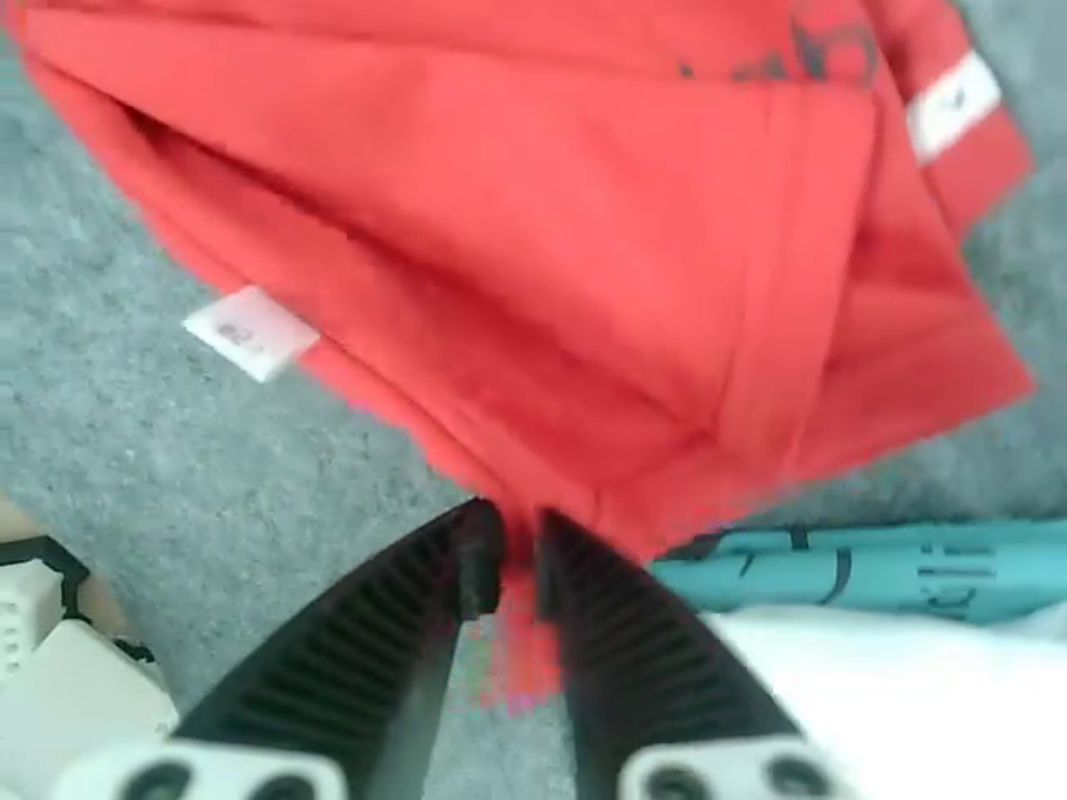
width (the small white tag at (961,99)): 1 cm
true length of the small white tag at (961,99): 2 cm
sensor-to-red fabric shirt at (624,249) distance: 16 cm
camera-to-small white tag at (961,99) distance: 15 cm
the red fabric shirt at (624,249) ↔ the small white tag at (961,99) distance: 7 cm
